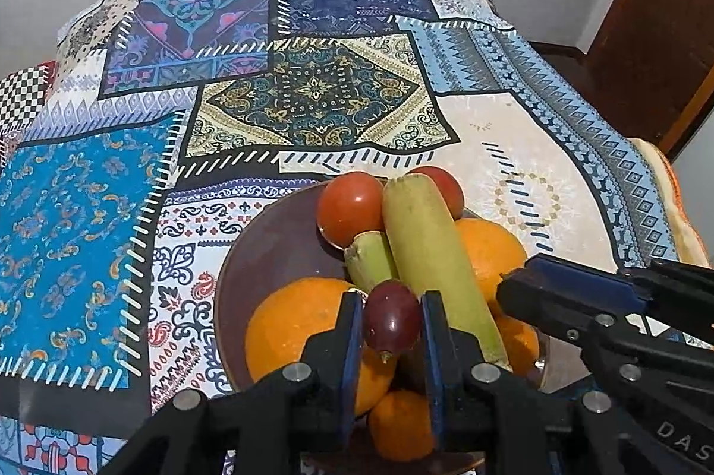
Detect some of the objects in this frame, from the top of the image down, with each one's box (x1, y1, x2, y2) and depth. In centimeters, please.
- red tomato: [409, 166, 465, 220], 22.3 cm
- red tomato: [316, 172, 383, 248], 19.9 cm
- orange fruit: [244, 277, 396, 415], 13.2 cm
- orange fruit: [368, 390, 434, 462], 13.5 cm

